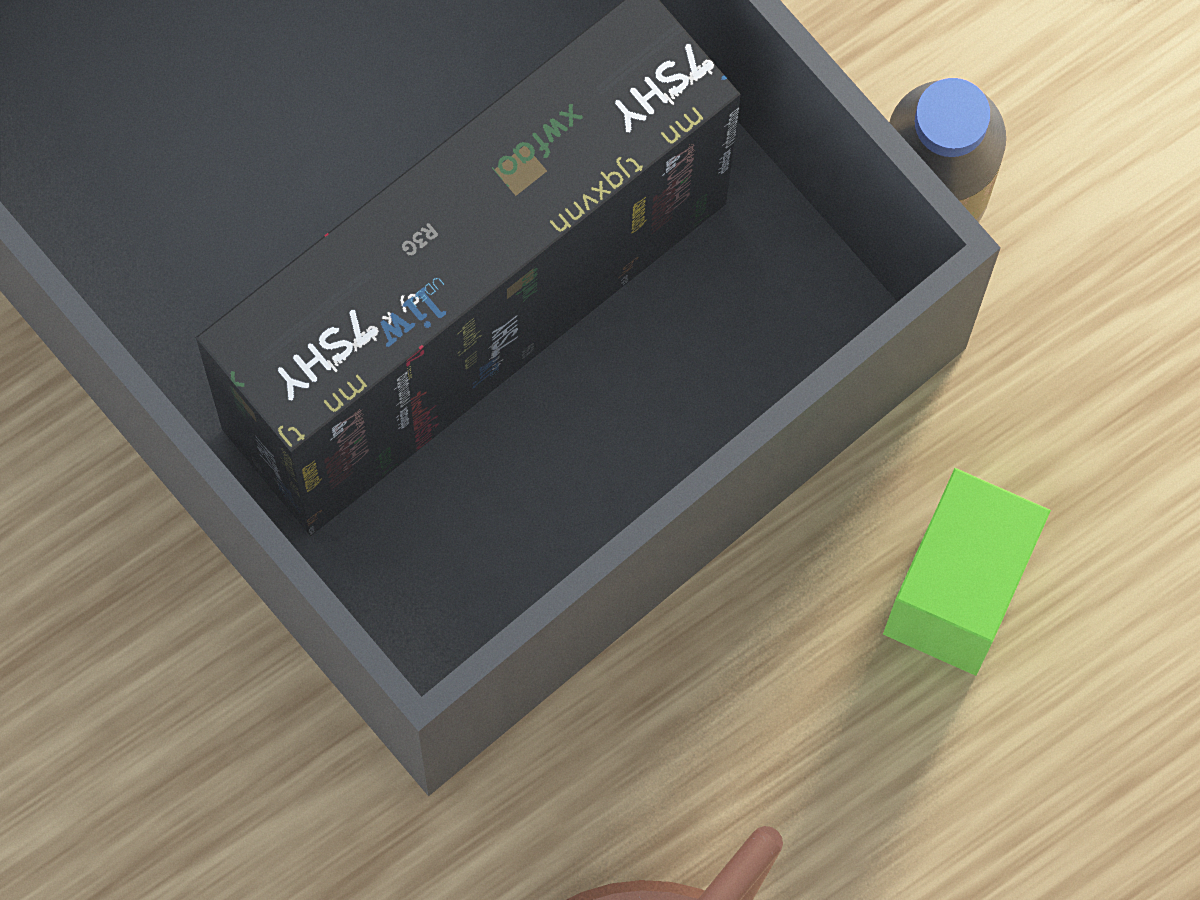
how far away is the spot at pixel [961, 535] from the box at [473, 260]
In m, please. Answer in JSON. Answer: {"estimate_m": 0.24}
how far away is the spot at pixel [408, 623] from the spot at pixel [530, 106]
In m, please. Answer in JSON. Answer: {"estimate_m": 0.25}
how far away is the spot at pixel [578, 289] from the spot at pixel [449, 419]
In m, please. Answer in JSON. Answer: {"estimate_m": 0.08}
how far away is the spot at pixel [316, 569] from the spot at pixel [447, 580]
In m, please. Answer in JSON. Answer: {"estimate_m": 0.06}
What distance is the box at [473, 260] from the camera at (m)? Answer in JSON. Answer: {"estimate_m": 1.99}
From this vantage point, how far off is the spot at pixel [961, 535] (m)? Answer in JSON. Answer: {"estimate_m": 2.06}
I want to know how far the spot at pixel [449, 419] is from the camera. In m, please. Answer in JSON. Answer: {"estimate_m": 2.13}
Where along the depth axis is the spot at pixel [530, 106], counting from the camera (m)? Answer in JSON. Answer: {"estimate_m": 2.00}
